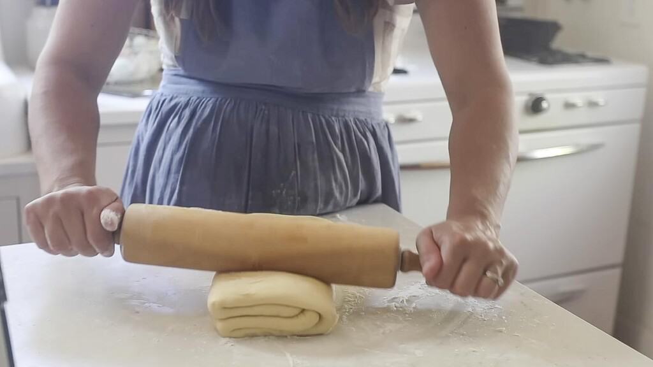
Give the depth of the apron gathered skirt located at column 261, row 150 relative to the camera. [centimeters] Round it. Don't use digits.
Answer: one hundred fifty-six centimetres
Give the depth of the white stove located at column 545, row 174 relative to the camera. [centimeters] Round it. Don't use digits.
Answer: two hundred forty-six centimetres
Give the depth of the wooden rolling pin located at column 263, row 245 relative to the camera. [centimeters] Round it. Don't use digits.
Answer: one hundred thirty-seven centimetres
